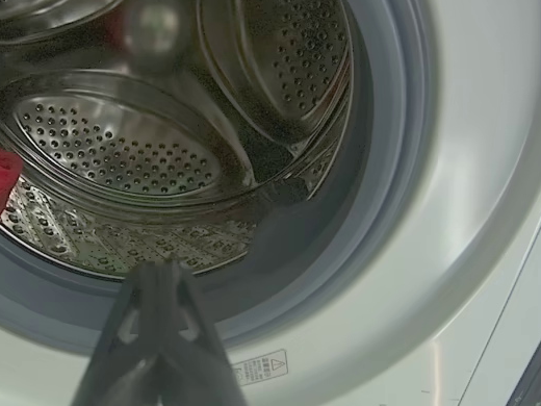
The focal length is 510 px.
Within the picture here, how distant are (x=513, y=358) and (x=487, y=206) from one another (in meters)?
0.131

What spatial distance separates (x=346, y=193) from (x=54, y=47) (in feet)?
1.525

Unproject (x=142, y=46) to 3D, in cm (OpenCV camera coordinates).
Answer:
(-16.0, -19.5, 64.2)

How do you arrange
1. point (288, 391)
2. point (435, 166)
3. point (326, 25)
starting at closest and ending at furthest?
1. point (435, 166)
2. point (288, 391)
3. point (326, 25)

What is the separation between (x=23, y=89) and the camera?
2.114 feet

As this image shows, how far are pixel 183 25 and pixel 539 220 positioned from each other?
0.452 m

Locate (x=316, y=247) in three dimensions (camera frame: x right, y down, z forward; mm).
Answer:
(30, 31, 363)

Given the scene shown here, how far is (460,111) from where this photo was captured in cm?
32.0

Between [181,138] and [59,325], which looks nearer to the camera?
[59,325]

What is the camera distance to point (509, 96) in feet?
1.041

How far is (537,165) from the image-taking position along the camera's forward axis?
0.328 meters

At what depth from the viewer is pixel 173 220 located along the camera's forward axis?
0.749 metres

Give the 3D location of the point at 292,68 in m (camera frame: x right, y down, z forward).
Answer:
(0.024, -0.164, 0.664)

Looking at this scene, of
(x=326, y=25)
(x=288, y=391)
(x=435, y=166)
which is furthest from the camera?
(x=326, y=25)

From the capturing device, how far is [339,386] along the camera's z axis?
398mm

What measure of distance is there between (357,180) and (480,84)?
3.23 inches

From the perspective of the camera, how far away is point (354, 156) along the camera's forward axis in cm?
33.7

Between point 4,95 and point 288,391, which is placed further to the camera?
point 4,95

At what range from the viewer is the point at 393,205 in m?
0.340

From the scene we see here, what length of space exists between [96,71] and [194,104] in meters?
0.133

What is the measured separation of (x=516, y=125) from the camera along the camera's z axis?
32.4cm

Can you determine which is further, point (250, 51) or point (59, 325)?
point (250, 51)

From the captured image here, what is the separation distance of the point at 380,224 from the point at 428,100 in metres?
0.078
